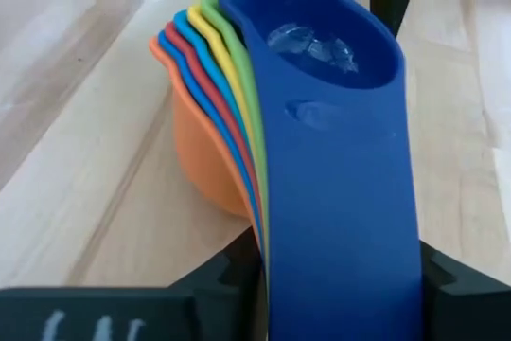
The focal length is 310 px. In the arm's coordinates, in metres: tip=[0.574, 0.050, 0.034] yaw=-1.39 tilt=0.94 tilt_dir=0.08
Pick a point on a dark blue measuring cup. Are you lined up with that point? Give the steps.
Dark blue measuring cup: pixel (325, 55)
Going straight down, the gripper lands at: (313, 225)
Offset right in the picture ~ -0.002 m
Offset up in the picture ~ 0.044 m
Picture right, in the arm's axes = (cos(yaw), sin(yaw)) = (cos(-1.39), sin(-1.39)) = (0.180, -0.984)
Picture up, in the arm's axes = (-sin(yaw), cos(yaw)) = (0.984, 0.180)
Move = offset right * picture right + offset up * picture up = -0.002 * (0.180, -0.984) + 0.044 * (0.984, 0.180) = (0.043, 0.010) m
Goal = tip + move = (0.574, 0.050) + (0.043, 0.010) = (0.617, 0.060) m
Distance to move = sqrt(0.043**2 + 0.010**2) = 0.044 m
Lined up (within 0.02 m)? 0.044 >= 0.02, so no
